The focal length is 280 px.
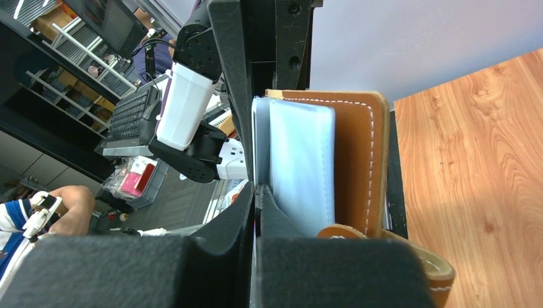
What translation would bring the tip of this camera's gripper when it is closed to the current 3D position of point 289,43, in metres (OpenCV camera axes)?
(0.020, -0.091, 0.031)

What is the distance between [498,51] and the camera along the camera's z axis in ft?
1.845

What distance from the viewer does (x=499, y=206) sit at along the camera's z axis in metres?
0.414

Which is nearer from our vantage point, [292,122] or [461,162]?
[292,122]

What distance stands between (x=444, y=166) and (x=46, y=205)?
1.032 m

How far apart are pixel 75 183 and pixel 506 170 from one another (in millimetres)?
4520

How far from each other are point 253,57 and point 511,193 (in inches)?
17.88

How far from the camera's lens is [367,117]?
0.103 m

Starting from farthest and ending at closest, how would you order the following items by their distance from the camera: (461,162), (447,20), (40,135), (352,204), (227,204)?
(40,135) → (227,204) → (447,20) → (461,162) → (352,204)

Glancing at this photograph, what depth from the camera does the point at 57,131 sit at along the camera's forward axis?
3756 millimetres

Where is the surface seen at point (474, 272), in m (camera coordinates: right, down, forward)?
(0.291, 0.170, 0.387)

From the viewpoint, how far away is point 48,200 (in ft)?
2.658

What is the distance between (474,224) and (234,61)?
0.447 m

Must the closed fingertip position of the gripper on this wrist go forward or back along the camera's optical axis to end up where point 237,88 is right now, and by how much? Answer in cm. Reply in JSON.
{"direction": "forward", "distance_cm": 4.1}

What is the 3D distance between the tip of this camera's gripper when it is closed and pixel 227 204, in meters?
0.737

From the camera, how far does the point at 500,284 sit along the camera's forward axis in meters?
0.363

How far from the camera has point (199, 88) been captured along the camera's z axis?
0.345 meters

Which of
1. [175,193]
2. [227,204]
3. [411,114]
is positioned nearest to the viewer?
[411,114]

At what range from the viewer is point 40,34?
359.0 cm

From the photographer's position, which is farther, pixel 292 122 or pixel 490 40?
pixel 490 40

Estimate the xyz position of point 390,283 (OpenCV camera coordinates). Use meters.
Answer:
(0.014, 0.015, 0.030)

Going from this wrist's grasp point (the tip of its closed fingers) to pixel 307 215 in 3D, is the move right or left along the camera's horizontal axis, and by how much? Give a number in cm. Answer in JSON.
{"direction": "right", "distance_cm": 2.3}

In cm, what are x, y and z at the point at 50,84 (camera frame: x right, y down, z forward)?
(-310.9, -96.5, 387.5)

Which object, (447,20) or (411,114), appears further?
(411,114)

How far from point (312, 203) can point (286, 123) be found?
0.037 meters

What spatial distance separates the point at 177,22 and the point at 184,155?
36.8 cm

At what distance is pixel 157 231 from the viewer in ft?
3.256
